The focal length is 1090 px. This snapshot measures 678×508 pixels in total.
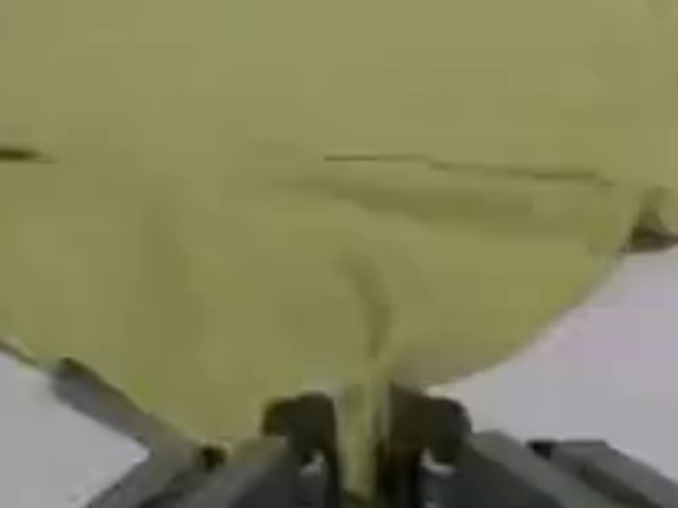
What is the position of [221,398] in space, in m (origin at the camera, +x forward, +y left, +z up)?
(0.234, 0.025, -0.030)

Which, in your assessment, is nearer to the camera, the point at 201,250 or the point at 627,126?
the point at 201,250

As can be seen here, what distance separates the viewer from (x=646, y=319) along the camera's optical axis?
25.9 cm

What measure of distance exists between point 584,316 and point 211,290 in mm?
90

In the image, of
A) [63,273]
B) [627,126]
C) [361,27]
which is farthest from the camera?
[361,27]

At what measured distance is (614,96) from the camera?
1.134 feet

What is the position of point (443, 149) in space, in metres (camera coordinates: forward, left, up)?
(0.313, -0.030, 0.030)

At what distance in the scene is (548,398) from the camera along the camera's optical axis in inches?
9.31

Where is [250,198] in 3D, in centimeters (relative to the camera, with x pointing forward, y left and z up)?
(29.6, 2.4, 1.5)

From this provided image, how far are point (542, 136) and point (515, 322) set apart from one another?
0.288 ft

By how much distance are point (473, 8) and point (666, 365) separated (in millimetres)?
200

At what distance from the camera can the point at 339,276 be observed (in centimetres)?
26.8

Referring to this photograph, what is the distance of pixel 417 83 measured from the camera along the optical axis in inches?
13.96

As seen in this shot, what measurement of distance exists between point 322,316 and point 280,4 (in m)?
0.191

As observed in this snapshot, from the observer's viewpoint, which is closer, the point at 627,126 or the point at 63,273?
the point at 63,273

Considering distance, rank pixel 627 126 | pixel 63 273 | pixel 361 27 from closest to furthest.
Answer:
pixel 63 273
pixel 627 126
pixel 361 27

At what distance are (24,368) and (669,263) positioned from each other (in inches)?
6.34

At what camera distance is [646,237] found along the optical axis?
28.8 centimetres

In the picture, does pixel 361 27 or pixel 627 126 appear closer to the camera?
pixel 627 126

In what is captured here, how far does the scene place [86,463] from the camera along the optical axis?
0.224 m

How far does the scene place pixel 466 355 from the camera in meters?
0.246

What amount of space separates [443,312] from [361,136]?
0.274ft

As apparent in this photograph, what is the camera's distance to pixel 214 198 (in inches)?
11.66
